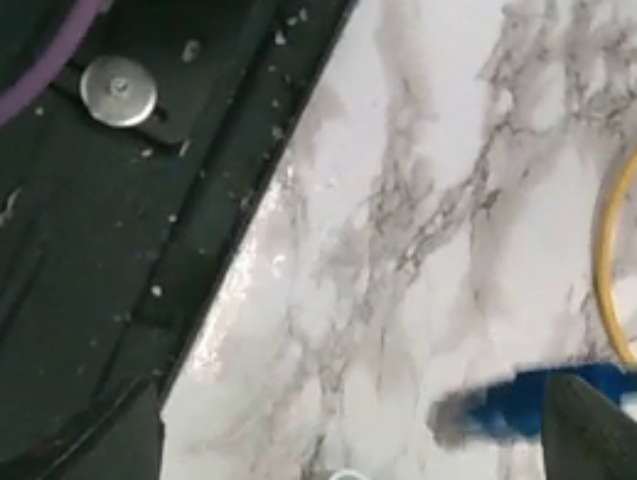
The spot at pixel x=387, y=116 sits four hundred fifty-four millimetres from the camera.
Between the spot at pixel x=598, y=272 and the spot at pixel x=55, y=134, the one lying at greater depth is the spot at pixel x=598, y=272.
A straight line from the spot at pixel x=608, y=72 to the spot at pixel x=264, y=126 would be two hundred two millimetres long.
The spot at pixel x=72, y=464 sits one hundred six millimetres from the camera.
